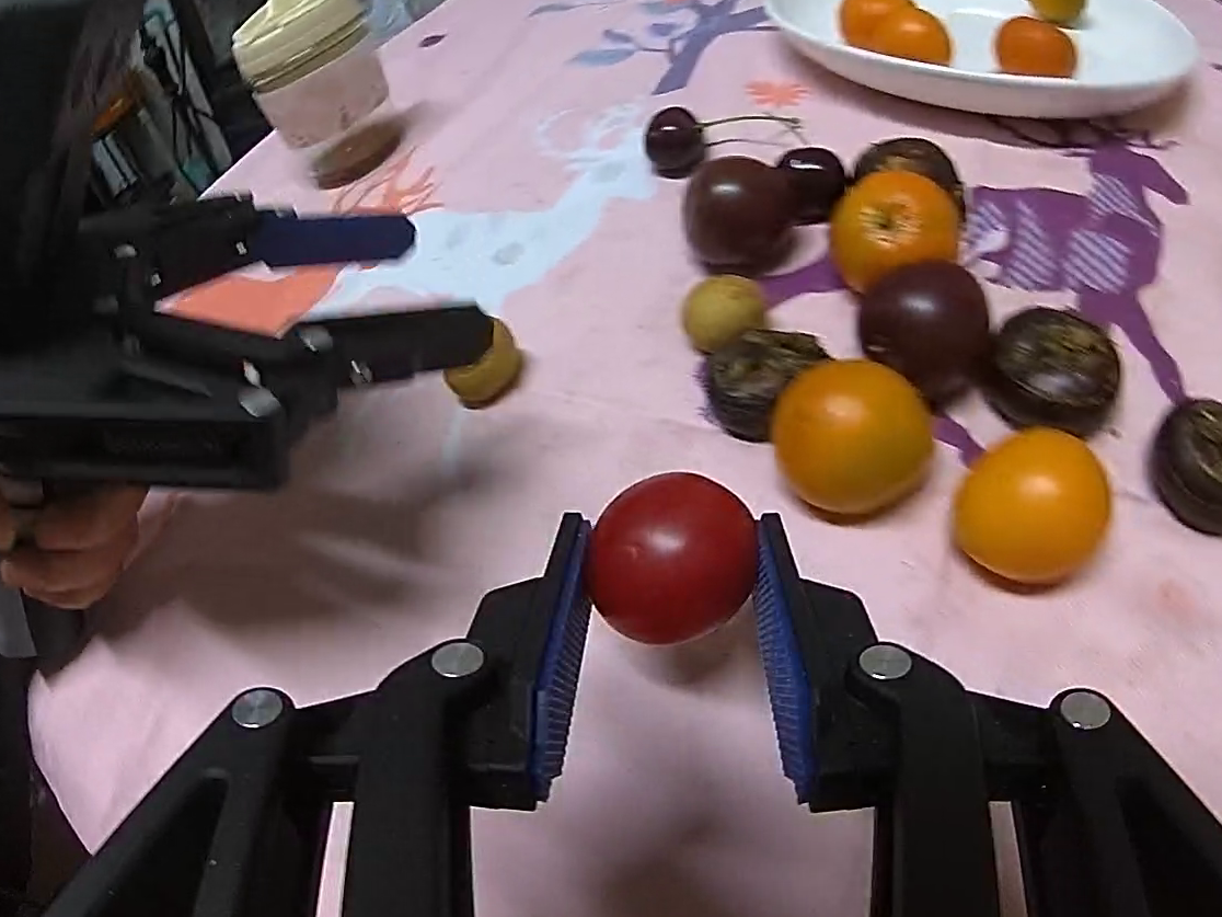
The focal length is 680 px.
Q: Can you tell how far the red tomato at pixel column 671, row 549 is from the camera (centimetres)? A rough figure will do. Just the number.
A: 10
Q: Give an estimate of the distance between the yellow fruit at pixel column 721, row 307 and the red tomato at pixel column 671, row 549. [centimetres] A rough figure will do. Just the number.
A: 10
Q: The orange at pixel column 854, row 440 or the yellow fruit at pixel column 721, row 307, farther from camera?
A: yellow fruit
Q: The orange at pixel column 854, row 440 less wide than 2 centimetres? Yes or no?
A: no
